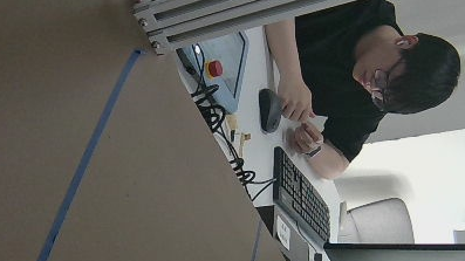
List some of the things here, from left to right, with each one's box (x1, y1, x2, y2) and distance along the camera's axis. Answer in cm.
red emergency stop button: [206, 60, 224, 77]; 95.5 cm
black computer mouse: [259, 89, 282, 133]; 126.8 cm
black keyboard: [273, 146, 330, 242]; 137.3 cm

